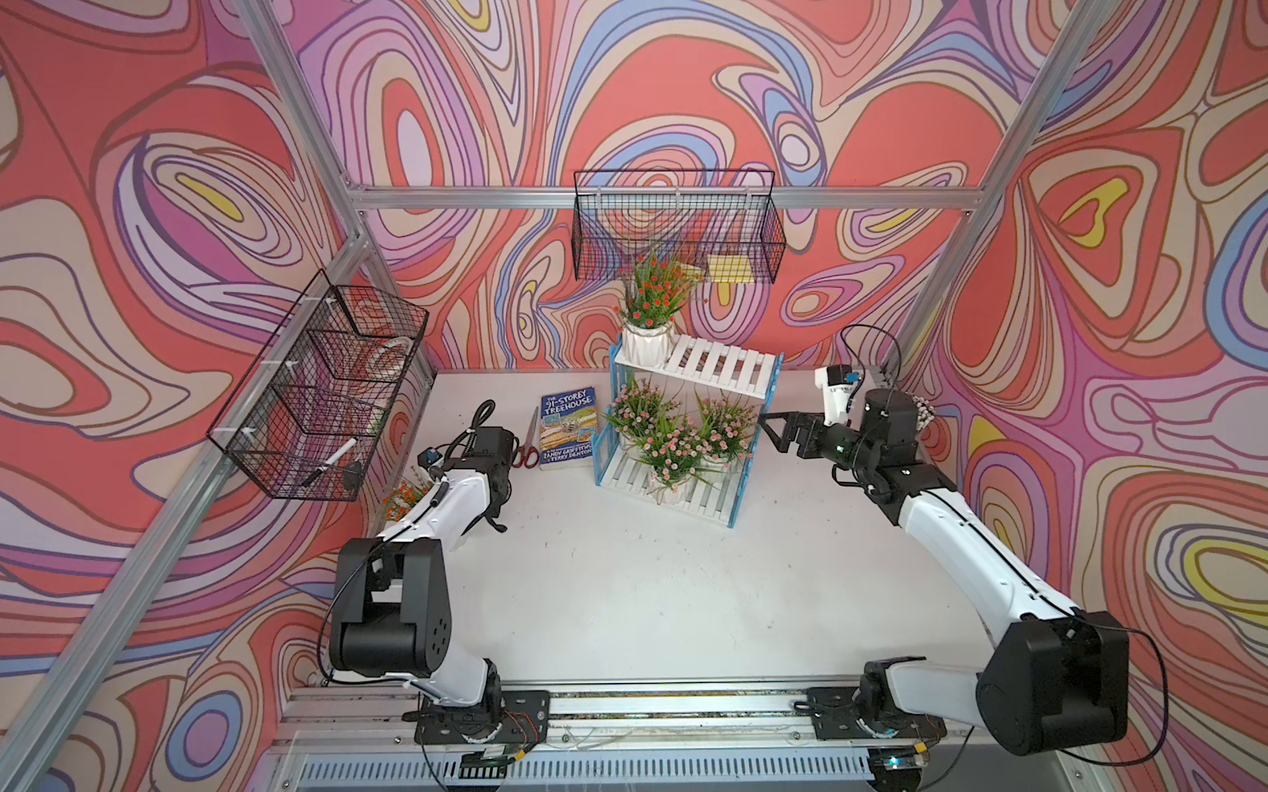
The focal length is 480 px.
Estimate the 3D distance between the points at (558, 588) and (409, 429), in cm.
59.5
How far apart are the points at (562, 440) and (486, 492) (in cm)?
41.5
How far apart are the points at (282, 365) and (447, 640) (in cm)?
49.3
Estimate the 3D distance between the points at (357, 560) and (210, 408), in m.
0.367
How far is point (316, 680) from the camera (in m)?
0.822
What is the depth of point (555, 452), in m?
1.038
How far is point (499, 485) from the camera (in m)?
0.687
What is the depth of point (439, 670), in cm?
52.0
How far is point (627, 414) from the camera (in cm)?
92.8
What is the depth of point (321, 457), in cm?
75.1
